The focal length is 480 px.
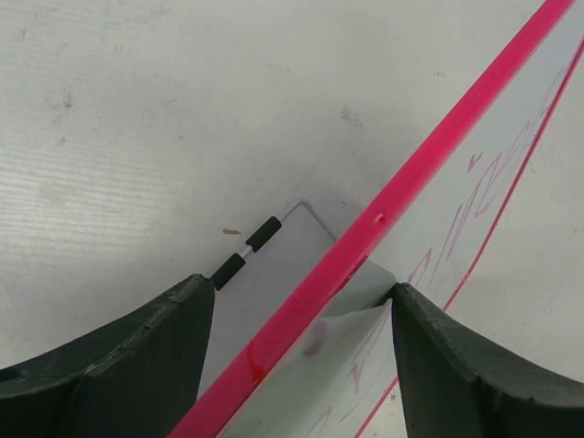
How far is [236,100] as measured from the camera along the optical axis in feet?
1.090

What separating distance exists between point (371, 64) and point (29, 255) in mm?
277

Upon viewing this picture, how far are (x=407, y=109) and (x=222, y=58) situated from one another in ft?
0.514

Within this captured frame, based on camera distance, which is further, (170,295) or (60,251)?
(60,251)

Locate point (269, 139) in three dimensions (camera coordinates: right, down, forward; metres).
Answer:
(-0.015, -0.056, 0.340)

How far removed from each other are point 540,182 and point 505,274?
0.335 ft

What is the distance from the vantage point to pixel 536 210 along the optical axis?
1.475ft

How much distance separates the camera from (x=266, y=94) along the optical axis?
34.1cm

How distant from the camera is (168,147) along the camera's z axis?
1.021 ft

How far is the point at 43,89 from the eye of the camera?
285 mm

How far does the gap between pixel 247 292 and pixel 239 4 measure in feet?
0.655

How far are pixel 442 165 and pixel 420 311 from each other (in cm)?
3.5

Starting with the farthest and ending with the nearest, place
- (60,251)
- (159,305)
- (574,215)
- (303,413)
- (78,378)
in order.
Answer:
1. (574,215)
2. (60,251)
3. (303,413)
4. (159,305)
5. (78,378)

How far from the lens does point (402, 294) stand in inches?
4.93

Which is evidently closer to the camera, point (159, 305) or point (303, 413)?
point (159, 305)

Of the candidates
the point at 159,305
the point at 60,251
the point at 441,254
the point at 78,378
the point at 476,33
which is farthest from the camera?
the point at 476,33

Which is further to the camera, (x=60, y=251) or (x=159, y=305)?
(x=60, y=251)

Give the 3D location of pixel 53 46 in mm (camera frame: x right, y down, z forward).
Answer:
(-140, -101, 289)

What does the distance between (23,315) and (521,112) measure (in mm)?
272

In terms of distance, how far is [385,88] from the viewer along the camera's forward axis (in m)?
0.383

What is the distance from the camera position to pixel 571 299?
0.464 metres

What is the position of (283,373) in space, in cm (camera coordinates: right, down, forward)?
(-0.2, 3.5, 10.6)

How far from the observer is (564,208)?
1.532 ft
